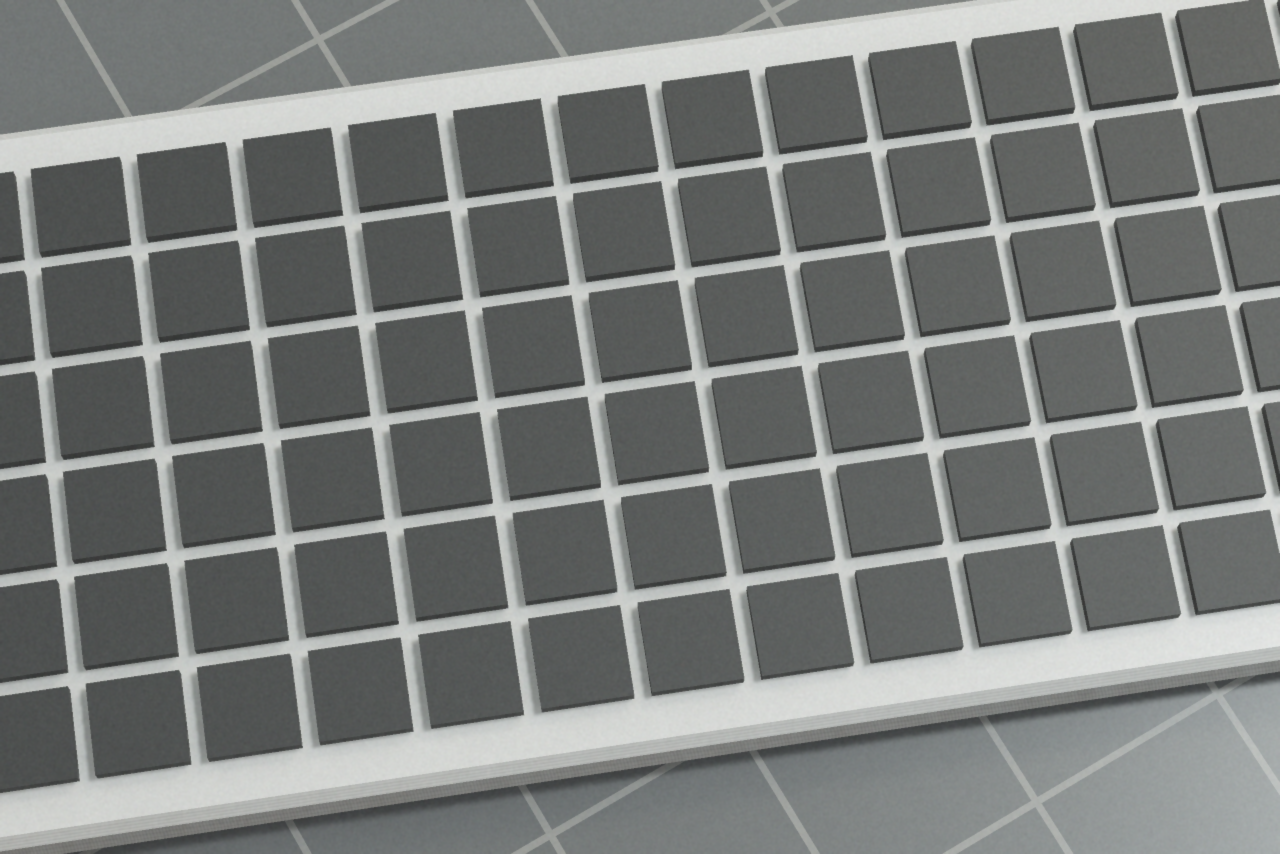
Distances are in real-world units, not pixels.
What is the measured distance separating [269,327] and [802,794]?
0.12 meters

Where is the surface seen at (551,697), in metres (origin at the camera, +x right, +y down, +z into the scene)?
(-0.015, 0.046, 0.564)

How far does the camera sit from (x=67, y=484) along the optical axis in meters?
0.57

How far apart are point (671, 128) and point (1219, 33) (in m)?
0.10

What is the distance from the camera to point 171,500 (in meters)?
0.58

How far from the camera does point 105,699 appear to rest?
0.56 m

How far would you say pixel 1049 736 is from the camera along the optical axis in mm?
580

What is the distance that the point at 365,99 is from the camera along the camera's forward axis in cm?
60.0

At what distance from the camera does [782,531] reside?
1.881 ft

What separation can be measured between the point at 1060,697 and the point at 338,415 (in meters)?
0.14

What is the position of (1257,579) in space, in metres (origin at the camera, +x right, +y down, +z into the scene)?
(0.106, 0.026, 0.572)

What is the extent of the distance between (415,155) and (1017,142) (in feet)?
0.35

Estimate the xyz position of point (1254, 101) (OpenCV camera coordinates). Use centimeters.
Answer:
(11.1, -5.9, 59.8)

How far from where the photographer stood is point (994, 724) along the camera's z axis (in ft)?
1.91

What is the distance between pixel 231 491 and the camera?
22.62 inches

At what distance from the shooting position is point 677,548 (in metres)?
0.57

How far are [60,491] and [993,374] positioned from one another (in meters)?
0.16

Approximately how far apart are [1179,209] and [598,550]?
12.1 centimetres
